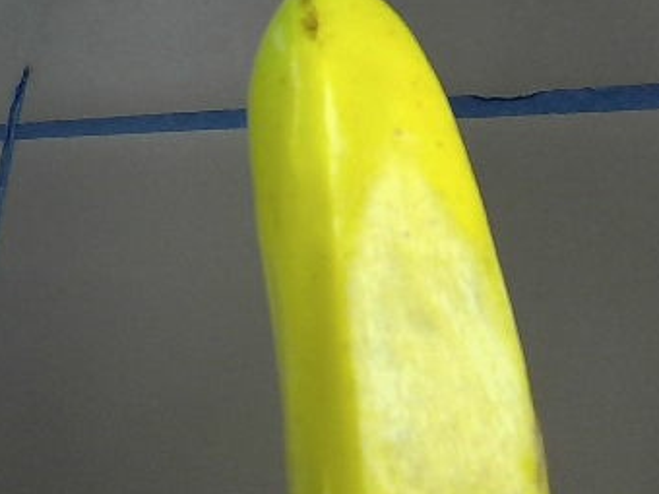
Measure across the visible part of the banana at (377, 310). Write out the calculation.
Real size ≈ 3.7 cm
Endpoints: (272, 321), (505, 297)
Apparent size = √((505 − 272)² + (321 − 297)²) = 234 px
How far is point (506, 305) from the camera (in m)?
0.139
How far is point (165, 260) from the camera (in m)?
0.437
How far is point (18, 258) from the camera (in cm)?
49.2
